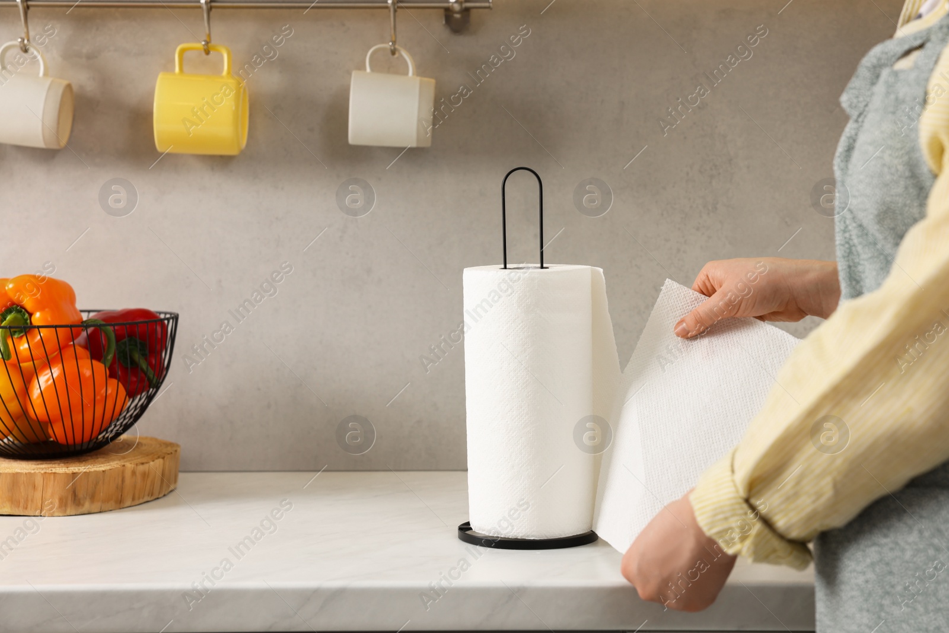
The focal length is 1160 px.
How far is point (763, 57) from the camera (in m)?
1.115
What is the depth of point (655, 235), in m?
1.130
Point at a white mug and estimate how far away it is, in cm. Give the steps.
Position in the image: (390, 106)
Endpoints: (365, 55), (413, 146)
Span in the image = sqrt((413 - 365)^2 + (146 - 55)^2) = 103 px
Actual span ≈ 9.2 cm
Distance = focal length * actual span / span in the image = 1160 * 9.2 / 103 = 103.6 cm
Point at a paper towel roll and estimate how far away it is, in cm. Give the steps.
Position in the image: (534, 395)
Endpoints: (528, 536), (539, 269)
Span in the image = sqrt((539 - 528)^2 + (536 - 269)^2) = 267 px
Actual span ≈ 20.3 cm
Distance = focal length * actual span / span in the image = 1160 * 20.3 / 267 = 88.2 cm
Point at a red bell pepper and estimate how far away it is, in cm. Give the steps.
Position in the image: (131, 347)
Endpoints: (107, 311), (156, 386)
Span in the image = sqrt((156 - 107)^2 + (386 - 311)^2) = 90 px
Actual span ≈ 8.1 cm
Distance = focal length * actual span / span in the image = 1160 * 8.1 / 90 = 104.4 cm
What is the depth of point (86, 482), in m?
0.972
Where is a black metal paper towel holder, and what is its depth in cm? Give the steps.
Position in the image: (467, 526)
Endpoints: (515, 167), (524, 549)
Span in the image = sqrt((524 - 515)^2 + (549 - 167)^2) = 382 px
Actual span ≈ 29.3 cm
Distance = focal length * actual span / span in the image = 1160 * 29.3 / 382 = 89.0 cm
